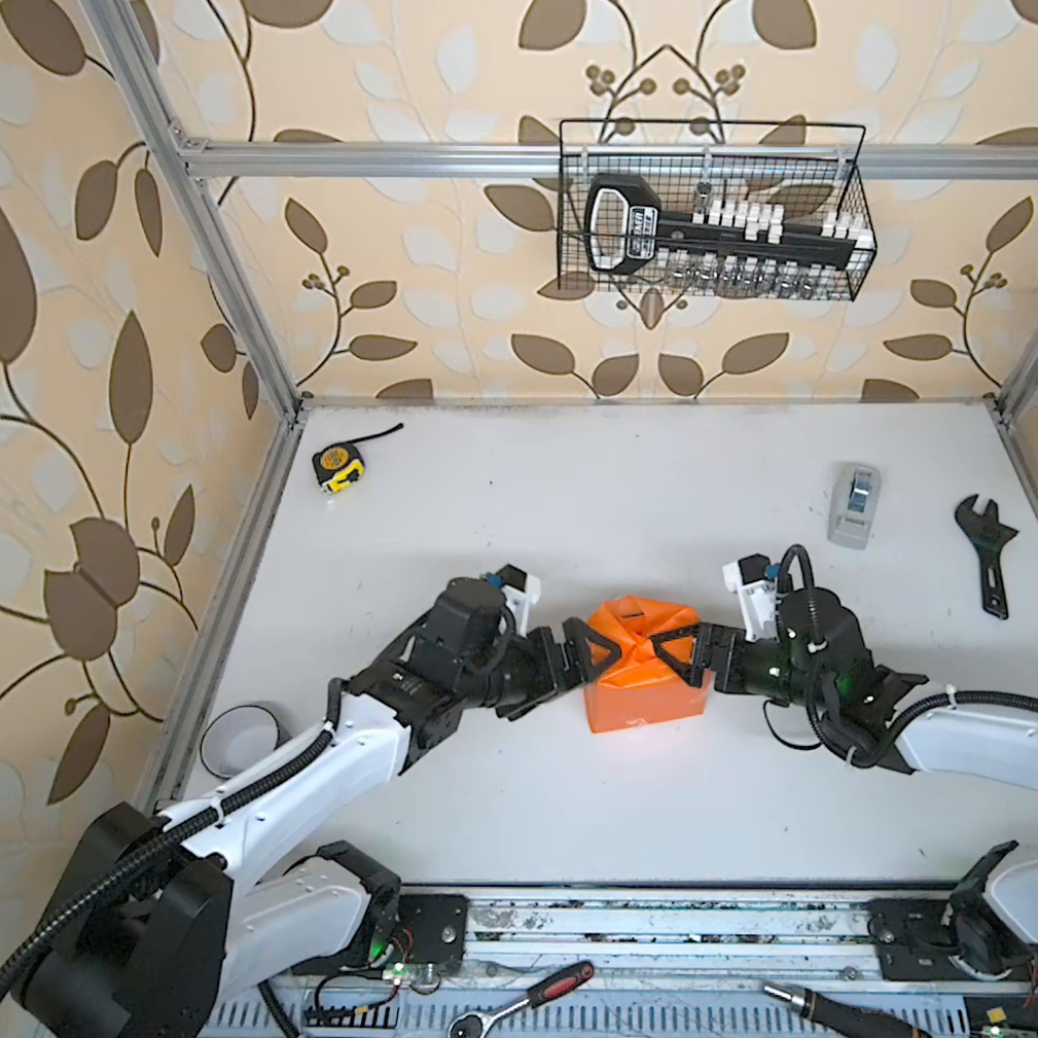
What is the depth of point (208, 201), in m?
0.987
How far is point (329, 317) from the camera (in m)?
1.140
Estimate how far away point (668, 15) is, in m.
0.823
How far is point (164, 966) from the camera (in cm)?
40.4
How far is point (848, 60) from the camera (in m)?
0.860
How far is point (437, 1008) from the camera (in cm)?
72.1
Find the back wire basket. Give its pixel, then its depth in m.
(761, 210), 0.824 m
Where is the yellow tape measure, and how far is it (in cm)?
(335, 464), 110.9 cm
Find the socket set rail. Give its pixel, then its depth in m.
(628, 227), 0.856 m
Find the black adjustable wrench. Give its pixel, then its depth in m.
(985, 530), 1.060 m
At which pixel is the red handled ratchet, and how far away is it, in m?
(468, 1031), 0.695 m
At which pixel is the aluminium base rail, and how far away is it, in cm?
(427, 942), 74.9 cm
